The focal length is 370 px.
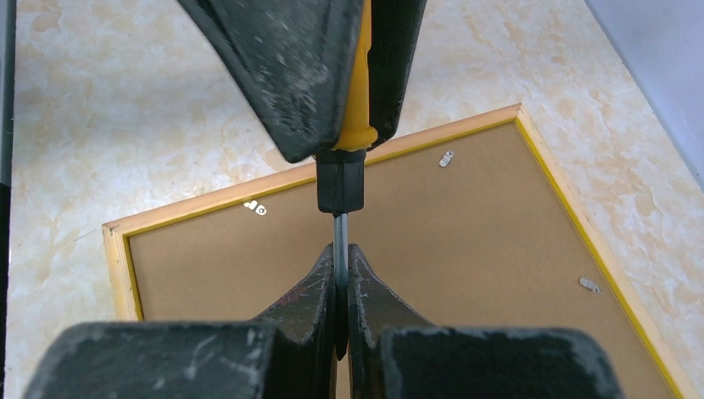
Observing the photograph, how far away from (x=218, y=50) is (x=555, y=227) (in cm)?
38.1

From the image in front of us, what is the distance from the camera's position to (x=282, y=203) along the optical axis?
1.140 ft

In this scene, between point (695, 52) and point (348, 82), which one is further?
point (695, 52)

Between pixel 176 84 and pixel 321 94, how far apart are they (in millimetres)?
382

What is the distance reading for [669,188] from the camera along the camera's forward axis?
0.412 metres

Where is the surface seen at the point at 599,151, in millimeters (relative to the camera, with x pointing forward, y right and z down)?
(420, 287, -56)

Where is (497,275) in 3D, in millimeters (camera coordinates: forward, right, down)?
(344, 138, 72)

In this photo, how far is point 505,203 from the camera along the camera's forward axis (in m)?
0.373

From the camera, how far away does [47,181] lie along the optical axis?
0.339 metres

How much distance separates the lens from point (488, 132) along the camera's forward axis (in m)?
0.403

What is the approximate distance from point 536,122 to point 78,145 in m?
0.488

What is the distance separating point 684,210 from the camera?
0.403 meters

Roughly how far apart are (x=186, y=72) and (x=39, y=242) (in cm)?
21.4

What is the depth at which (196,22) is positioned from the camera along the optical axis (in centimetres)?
7.3

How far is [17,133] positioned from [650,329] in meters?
0.628

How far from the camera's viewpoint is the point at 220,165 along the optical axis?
0.363 m

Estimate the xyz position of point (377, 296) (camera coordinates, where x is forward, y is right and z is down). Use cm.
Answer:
(9.2, 0.6, 2.4)

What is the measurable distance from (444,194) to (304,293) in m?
0.295

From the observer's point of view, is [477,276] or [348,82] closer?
[348,82]

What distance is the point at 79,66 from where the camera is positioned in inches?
15.18

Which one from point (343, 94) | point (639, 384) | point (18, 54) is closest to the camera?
point (343, 94)

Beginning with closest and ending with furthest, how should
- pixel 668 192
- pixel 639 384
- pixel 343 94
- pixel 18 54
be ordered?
pixel 343 94 → pixel 639 384 → pixel 18 54 → pixel 668 192

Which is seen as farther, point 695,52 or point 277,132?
point 695,52
